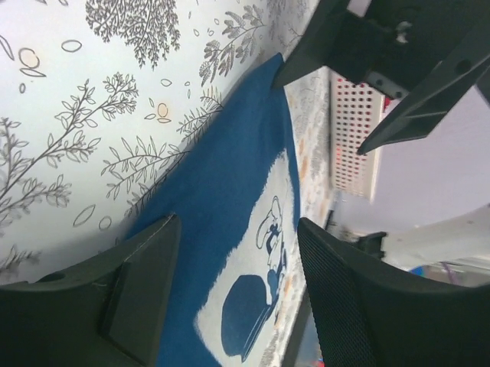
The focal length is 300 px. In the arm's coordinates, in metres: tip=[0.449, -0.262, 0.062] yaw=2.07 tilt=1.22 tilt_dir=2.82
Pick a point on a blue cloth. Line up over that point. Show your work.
Blue cloth: pixel (232, 193)
Spot straight below the gripper: (189, 215)
Offset right in the picture ~ 0.040 m
Offset up in the picture ~ 0.006 m
Picture right, in the arm's axes = (cos(yaw), sin(yaw)) = (cos(2.07), sin(2.07)) = (-0.479, 0.878)
Picture up, in the arm's axes = (-sin(yaw), cos(yaw)) = (-0.878, -0.479)
Move = offset right * picture right + offset up * picture up = 0.040 * (-0.479, 0.878) + 0.006 * (-0.878, -0.479) = (-0.024, 0.032) m
Goal = tip + move = (0.449, -0.262) + (-0.024, 0.032) = (0.425, -0.230) m
Distance to move = sqrt((-0.024)**2 + 0.032**2) = 0.040 m
Lined up before the move (within 0.02 m)? 0.040 >= 0.02, so no
